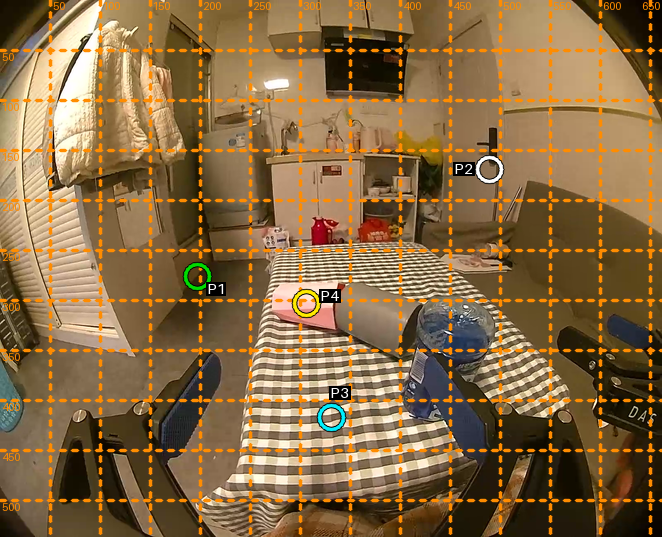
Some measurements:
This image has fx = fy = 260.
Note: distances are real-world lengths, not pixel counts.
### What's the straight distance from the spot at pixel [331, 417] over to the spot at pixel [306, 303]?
153 millimeters

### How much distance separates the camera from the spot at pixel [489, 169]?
1309 millimeters

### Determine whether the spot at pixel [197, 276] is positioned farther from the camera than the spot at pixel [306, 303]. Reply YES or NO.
YES

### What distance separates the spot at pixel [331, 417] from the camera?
223 millimeters

